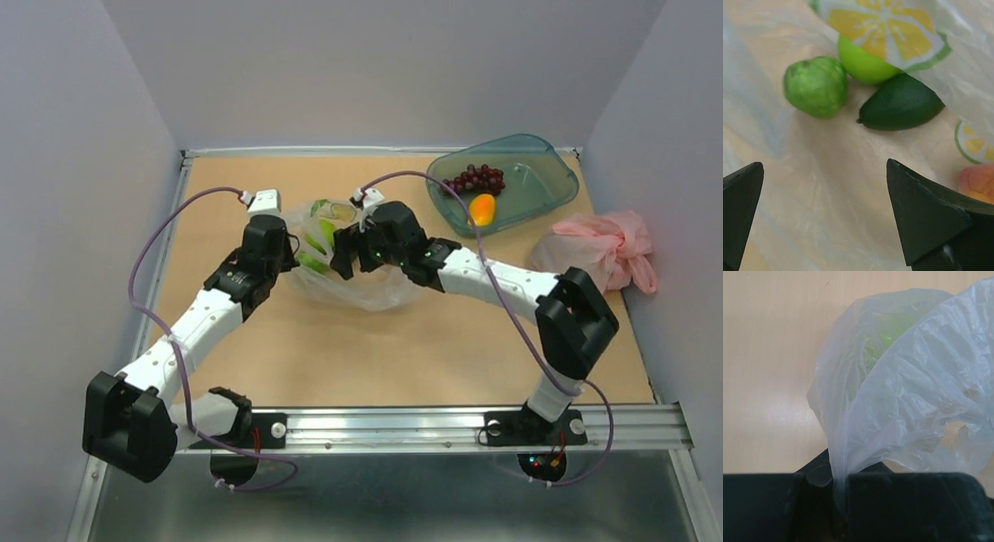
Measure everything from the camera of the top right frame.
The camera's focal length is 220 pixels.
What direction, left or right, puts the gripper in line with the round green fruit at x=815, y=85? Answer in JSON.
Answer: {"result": "left"}
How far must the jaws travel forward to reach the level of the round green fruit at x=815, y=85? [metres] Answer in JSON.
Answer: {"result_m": 0.103}
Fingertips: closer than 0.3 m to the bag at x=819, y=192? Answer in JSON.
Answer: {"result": true}
